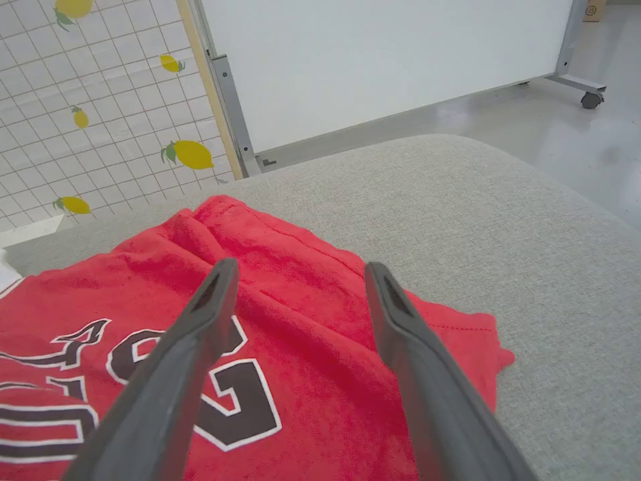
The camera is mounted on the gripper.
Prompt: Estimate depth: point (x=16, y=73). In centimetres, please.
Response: around 59.7 cm

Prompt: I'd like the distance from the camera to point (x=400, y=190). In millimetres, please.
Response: around 333 mm

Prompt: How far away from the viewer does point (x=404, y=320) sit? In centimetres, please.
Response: around 8.5 cm

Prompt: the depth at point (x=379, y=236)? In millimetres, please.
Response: around 280 mm

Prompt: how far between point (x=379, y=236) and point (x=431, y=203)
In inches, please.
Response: around 2.7 in

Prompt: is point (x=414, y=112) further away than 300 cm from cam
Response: no

